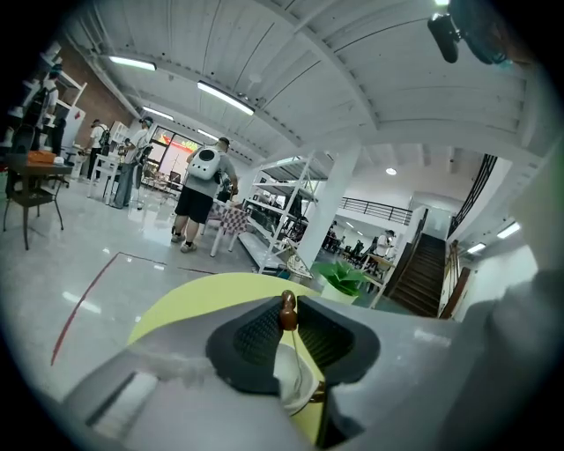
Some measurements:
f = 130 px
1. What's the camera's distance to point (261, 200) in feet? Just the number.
9.5
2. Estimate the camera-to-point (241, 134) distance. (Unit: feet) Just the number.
11.0
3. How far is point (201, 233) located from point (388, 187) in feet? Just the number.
21.5
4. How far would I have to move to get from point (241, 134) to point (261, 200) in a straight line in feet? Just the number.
7.6
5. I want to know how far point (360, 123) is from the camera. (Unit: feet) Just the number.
5.2
